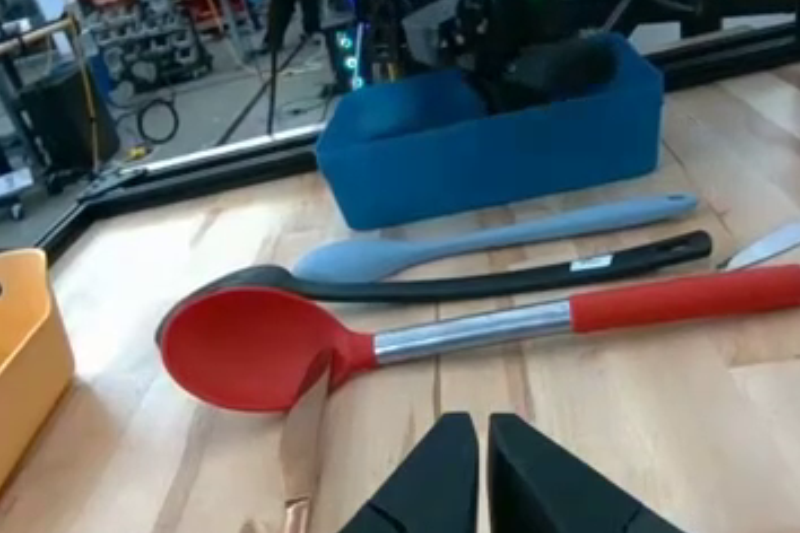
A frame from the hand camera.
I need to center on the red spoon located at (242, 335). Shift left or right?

It's left for the red spoon located at (242, 335).

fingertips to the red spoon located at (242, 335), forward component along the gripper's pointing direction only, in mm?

The red spoon located at (242, 335): 259 mm.

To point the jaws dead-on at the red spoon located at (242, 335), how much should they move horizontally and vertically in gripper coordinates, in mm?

Shift 100 mm to the left and 85 mm down.

